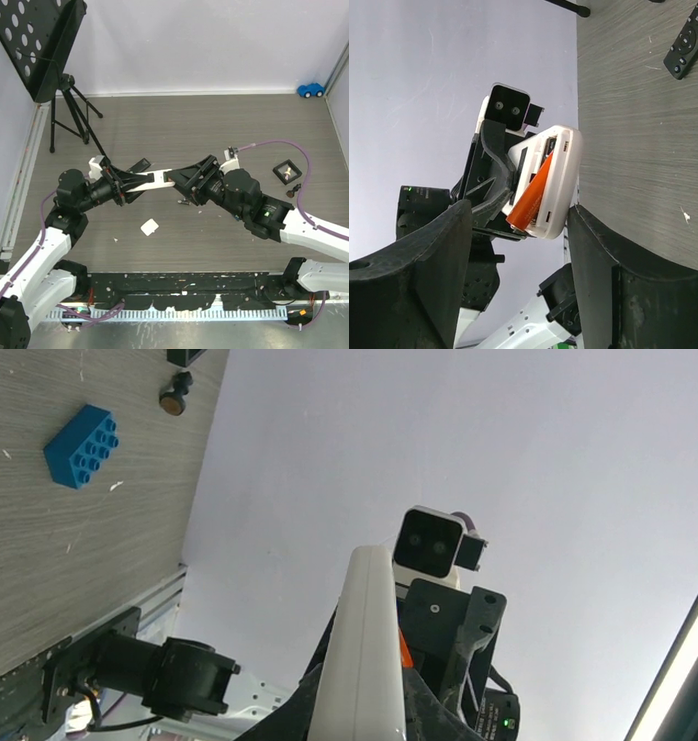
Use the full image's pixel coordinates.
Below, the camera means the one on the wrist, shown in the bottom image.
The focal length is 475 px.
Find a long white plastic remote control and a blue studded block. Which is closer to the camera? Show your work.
Long white plastic remote control: pixel (365, 630), depth ≈ 10.3 cm
Blue studded block: pixel (82, 446), depth ≈ 35.6 cm
Comparison: 10.3 < 35.6
Answer: long white plastic remote control
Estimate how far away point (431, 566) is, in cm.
33.4
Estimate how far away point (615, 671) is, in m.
0.929
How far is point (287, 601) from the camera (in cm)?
84.1
